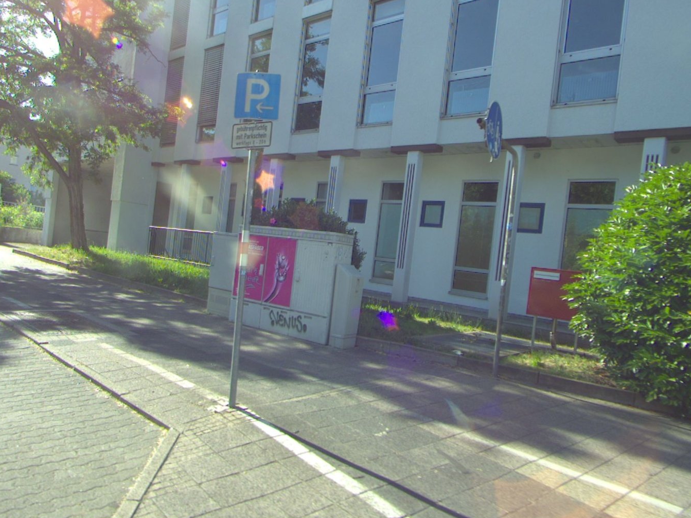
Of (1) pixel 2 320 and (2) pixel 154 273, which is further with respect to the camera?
(2) pixel 154 273

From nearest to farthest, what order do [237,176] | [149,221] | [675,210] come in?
[675,210] < [237,176] < [149,221]

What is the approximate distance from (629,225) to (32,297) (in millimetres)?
9643

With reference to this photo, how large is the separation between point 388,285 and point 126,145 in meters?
11.6

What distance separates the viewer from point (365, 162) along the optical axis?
14602 mm

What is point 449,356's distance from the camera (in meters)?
7.07

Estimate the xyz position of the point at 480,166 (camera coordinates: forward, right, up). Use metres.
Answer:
(12.45, 3.20, 2.12)

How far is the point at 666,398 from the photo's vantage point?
5853mm

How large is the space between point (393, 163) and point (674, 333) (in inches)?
356

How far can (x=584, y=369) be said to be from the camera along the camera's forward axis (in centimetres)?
713

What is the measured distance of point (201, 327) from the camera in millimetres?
7903

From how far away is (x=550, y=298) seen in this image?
8.21 meters

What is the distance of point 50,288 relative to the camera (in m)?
9.97

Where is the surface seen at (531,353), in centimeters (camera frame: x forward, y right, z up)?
(793, 279, -137)

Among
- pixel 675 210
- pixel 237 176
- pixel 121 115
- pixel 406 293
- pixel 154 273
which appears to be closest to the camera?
pixel 675 210

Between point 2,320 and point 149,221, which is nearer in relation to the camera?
point 2,320

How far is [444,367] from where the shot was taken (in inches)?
274

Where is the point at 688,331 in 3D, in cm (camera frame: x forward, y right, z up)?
(571, 363, -74)

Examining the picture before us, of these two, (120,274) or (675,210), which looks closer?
(675,210)

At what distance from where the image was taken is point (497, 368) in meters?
6.65

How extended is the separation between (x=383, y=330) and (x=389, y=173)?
6662mm

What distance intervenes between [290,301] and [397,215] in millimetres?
6658

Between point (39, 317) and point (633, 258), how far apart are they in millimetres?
7894
